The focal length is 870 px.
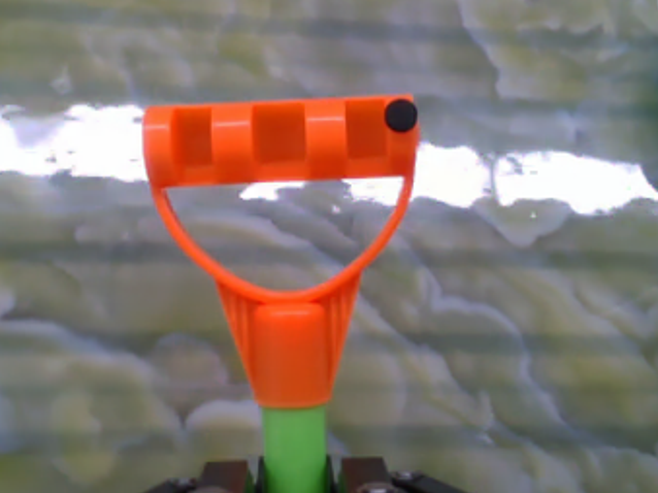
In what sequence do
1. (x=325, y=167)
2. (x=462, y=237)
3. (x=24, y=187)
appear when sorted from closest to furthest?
(x=325, y=167) → (x=24, y=187) → (x=462, y=237)

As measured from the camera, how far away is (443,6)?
449 millimetres

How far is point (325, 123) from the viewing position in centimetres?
15.0

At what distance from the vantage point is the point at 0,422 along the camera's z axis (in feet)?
1.13

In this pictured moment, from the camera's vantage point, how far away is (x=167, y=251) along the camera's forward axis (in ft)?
1.25

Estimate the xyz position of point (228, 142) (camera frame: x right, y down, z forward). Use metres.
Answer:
(-0.017, -0.018, 0.150)

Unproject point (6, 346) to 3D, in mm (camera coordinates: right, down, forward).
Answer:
(-131, 41, 355)

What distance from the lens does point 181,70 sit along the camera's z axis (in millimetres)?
413

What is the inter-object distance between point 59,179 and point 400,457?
0.622 feet

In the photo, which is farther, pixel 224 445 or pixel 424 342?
pixel 424 342

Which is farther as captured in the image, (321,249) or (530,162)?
(530,162)

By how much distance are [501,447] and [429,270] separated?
0.08 metres

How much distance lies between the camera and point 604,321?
0.40m

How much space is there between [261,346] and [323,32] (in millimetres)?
309

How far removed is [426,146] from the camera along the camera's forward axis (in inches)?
16.48

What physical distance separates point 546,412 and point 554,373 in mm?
18

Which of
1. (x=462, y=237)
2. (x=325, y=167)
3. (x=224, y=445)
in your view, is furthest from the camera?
(x=462, y=237)

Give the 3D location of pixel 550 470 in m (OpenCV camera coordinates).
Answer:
(0.093, 0.094, 0.372)

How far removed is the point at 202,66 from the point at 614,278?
216 millimetres

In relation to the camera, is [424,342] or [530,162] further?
[530,162]

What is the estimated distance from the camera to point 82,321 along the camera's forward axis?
0.36m

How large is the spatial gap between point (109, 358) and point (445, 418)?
0.467ft

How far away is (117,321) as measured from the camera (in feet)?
1.20
